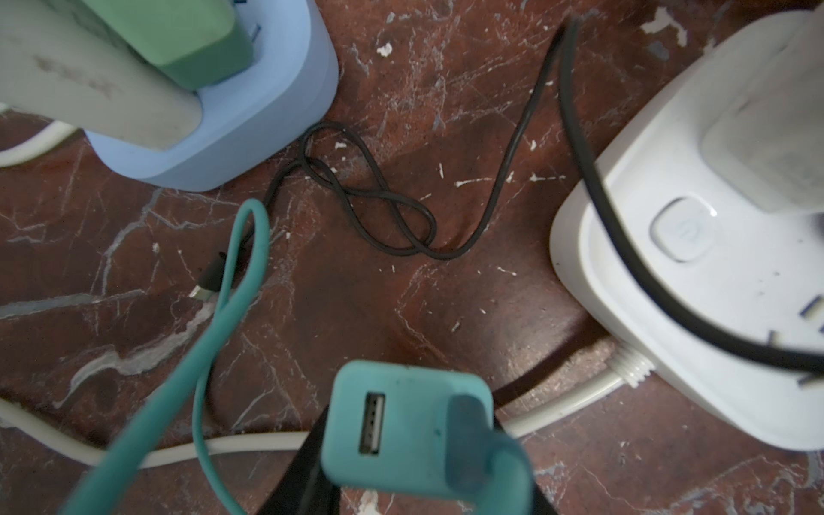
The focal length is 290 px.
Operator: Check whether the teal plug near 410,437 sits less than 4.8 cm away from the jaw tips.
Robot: Yep
